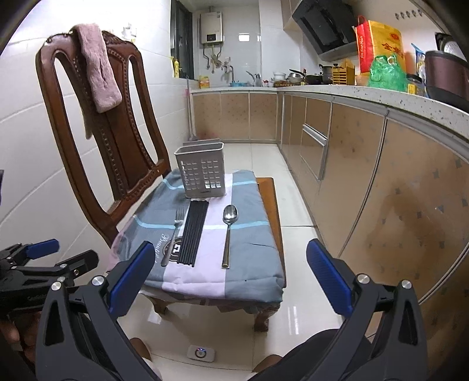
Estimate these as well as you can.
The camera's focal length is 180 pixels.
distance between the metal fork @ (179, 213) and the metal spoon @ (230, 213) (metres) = 0.151
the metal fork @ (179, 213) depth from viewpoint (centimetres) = 51.2
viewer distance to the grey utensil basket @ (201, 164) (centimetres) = 52.1
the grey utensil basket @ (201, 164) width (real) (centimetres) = 13.6
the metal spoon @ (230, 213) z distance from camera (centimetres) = 48.5
